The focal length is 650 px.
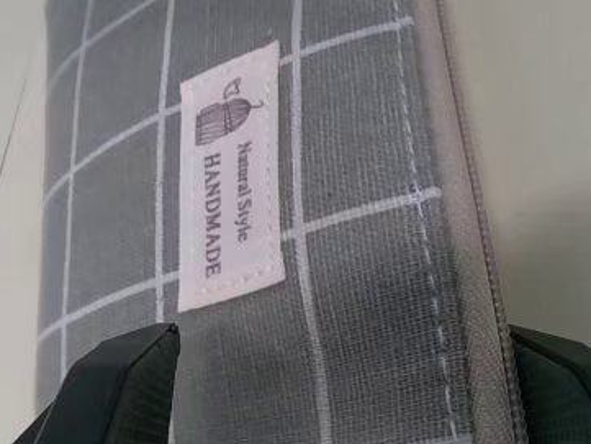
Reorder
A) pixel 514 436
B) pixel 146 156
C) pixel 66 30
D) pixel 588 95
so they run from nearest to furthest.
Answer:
pixel 514 436, pixel 588 95, pixel 146 156, pixel 66 30

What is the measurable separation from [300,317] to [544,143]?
0.051 m

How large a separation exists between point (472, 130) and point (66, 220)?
0.099 meters

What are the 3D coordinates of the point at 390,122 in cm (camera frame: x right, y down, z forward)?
(1.6, -1.7, 11.1)

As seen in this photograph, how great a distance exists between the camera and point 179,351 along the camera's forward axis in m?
0.107

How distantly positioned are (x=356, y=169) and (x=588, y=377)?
0.166ft

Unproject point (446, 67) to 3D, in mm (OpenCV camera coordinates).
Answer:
(26, -27, 117)

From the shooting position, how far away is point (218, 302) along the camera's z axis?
0.386ft

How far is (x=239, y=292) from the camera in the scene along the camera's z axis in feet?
0.379

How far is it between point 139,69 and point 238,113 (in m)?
0.040

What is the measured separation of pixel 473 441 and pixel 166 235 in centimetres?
7.6

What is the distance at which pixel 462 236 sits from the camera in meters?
0.098

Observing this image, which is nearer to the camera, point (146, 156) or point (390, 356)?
point (390, 356)

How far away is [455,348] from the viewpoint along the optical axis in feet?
0.296

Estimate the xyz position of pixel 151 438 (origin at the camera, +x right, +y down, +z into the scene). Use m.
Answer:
(-0.020, 0.029, 0.085)

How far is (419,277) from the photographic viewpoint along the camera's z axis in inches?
3.80

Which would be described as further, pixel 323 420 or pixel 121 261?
pixel 121 261

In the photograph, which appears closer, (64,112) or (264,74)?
(264,74)

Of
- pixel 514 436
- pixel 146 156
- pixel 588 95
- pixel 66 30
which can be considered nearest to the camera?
pixel 514 436

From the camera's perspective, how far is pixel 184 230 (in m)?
0.130

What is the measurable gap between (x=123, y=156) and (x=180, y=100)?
0.020m

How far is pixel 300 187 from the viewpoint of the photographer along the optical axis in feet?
0.379

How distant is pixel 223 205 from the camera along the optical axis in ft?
0.413
